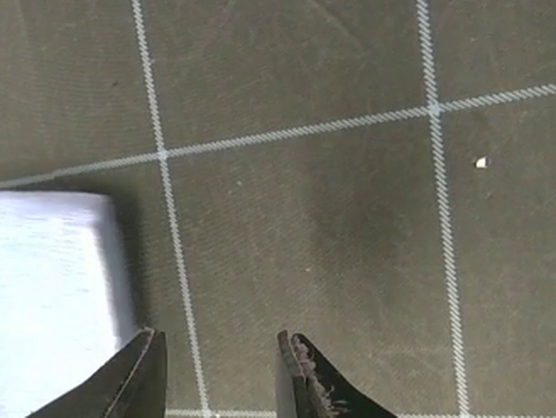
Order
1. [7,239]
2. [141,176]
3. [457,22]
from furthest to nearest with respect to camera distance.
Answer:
[141,176] → [7,239] → [457,22]

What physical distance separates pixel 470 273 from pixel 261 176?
0.269ft

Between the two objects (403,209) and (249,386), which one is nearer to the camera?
(403,209)

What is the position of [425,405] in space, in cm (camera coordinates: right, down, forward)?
(5.3, 7.1, 23.9)

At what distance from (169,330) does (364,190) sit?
0.332 feet

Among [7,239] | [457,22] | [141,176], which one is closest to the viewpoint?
[457,22]

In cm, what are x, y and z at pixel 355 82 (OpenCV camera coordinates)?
(2.6, -4.3, 23.3)

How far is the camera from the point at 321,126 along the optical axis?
23.9cm

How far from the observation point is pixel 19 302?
0.255 m

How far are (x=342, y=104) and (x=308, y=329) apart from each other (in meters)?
0.084

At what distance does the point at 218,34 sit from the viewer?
0.812 feet

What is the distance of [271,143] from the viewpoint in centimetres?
24.6

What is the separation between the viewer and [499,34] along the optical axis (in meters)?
0.216

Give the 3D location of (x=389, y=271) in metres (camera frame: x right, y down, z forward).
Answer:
(0.039, 0.023, 0.237)

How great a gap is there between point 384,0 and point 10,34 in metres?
0.157

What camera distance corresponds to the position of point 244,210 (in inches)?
9.98

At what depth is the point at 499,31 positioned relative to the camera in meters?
0.216

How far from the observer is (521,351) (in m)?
0.226

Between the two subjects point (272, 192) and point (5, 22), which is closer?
point (272, 192)

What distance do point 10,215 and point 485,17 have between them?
17.8 centimetres

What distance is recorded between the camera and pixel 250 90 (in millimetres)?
246

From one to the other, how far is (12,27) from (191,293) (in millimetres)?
135

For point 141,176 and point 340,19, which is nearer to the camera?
point 340,19
